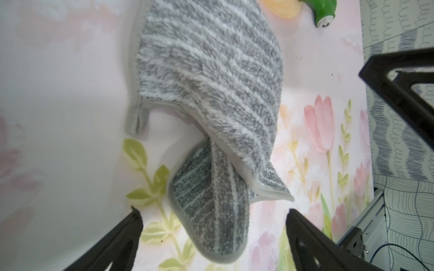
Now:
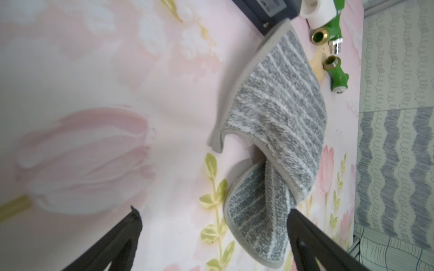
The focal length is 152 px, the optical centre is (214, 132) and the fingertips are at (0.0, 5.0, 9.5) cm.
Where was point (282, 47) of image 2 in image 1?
out of view
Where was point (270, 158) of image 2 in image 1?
[204, 126]
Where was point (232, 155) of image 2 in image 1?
[168, 134]
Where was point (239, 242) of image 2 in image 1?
[190, 236]
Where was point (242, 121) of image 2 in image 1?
[159, 88]
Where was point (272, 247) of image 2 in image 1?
[217, 240]
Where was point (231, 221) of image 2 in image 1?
[182, 212]
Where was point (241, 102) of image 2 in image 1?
[143, 61]
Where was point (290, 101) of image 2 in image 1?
[211, 41]
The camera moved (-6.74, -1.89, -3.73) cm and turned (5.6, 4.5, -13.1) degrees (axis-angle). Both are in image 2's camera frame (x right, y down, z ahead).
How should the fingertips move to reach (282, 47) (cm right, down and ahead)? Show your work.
Same point in image 1: out of view, so can't triangulate
Depth by eye: about 14.7 cm
Right of the camera: about 6.5 cm
Down from the camera: about -7.7 cm
From the fingertips = (right, down, depth) - fingertips = (6.5, -7.7, 14.7) - (0.0, 5.0, 9.5) = (6.5, -12.7, 5.2) cm
Would closing now pinch that exact spot? no
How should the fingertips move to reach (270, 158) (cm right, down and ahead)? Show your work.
Same point in image 1: (204, 126)
Lens distortion: small
Corrected for the turn = (204, 126) rotated by (-5.6, -4.5, 13.1) degrees = (192, 137)
Disparity in x = 192 - 270 = -78 px
Pixels from centre = 192 - 214 = -22 px
Depth = (focal length * move right - pixels from centre * move ahead) / disparity = (152 * (-6.74) - (-22) * (-3.73)) / (-78) = (-1024.48 - 82.06) / (-78) = -1106.54 / (-78) = 14.2 cm
Right of the camera = (x - centre x) * depth / focal length = (270 - 214) * 14.2 / 152 = 5.2 cm
Down from the camera = (y - centre y) * depth / focal length = (158 - 132) * 14.2 / 152 = 2.4 cm
From the fingertips = (right, down, depth) - fingertips = (5.2, 2.4, 14.2) - (0.0, 5.0, 9.5) = (5.2, -2.6, 4.7) cm
Would closing now pinch that exact spot? no
